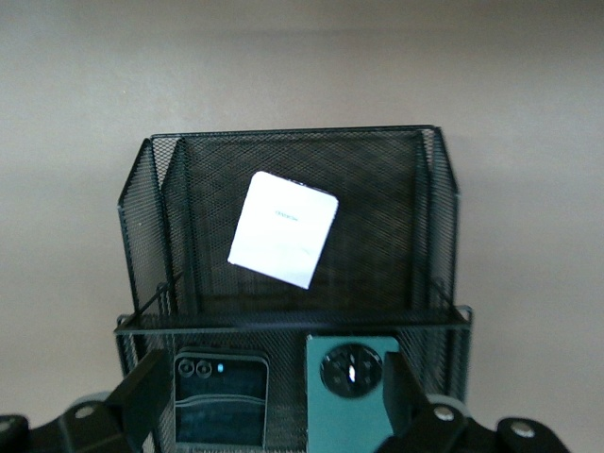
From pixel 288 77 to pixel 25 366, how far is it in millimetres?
465

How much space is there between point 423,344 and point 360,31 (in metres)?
0.297

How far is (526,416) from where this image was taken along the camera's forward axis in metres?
0.431

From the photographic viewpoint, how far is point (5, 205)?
1.312ft

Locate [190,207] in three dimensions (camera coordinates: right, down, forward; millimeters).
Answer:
(-122, -22, 390)

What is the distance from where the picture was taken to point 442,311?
26.2cm

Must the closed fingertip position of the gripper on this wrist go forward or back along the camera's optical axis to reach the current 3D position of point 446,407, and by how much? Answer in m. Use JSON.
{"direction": "back", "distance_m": 0.057}

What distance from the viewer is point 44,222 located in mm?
403

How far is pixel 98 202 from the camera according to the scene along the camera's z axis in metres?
0.395

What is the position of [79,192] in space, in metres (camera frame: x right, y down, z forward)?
(-0.244, -0.039, 0.393)

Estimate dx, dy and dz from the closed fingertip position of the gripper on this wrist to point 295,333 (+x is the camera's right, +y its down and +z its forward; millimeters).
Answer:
(4, 20, 110)

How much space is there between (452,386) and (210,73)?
35.4cm

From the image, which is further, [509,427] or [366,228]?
[366,228]

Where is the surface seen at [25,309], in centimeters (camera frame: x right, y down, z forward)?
(-33.0, 9.6, 42.8)

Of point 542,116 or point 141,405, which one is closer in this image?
point 141,405

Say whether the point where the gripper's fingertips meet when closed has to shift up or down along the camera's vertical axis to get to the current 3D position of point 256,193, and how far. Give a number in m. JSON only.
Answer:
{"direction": "up", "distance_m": 0.088}

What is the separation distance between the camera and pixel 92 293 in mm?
420

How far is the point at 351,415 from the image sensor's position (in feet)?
0.919

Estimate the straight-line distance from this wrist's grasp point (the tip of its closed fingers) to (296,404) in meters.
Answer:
0.149

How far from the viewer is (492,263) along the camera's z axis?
39.2 cm

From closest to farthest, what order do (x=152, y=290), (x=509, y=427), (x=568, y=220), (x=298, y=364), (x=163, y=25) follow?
(x=509, y=427) < (x=298, y=364) < (x=152, y=290) < (x=163, y=25) < (x=568, y=220)

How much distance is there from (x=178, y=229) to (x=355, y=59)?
0.241 m

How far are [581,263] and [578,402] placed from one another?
0.171 m

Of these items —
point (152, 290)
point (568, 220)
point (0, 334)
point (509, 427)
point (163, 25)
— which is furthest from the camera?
point (0, 334)

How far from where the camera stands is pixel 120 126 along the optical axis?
376 mm

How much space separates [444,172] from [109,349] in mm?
419
